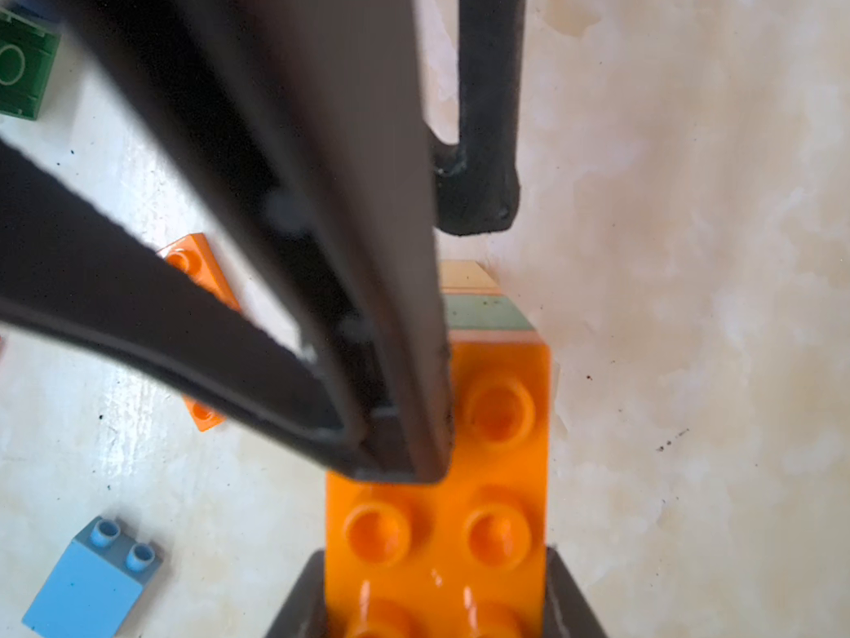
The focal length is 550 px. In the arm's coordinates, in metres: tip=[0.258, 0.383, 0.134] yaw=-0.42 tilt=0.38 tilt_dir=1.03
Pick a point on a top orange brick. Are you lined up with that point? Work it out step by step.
Top orange brick: at (437, 603)
Going straight down, the gripper lands at: (429, 583)
Error right in the image ≈ 0.000 m
Error up in the image ≈ 0.011 m (measured in the arm's xy plane; from this camera angle, the point appears below the landing spot)
Image right, in the arm's axes = (cos(yaw), sin(yaw)) = (cos(-0.42), sin(-0.42)) = (0.913, -0.408)
Image up, in the arm's axes = (-sin(yaw), cos(yaw)) = (0.408, 0.913)
Move = error right × image right + error up × image up = 0.000 × (0.913, -0.408) + 0.011 × (0.408, 0.913) = (0.004, 0.010) m
New position = tip + move = (0.258, 0.383) + (0.004, 0.010) = (0.262, 0.393) m
Distance to move = √(0.004² + 0.010²) = 0.011 m
Lined up (within 0.02 m)? 0.011 < 0.02, so yes
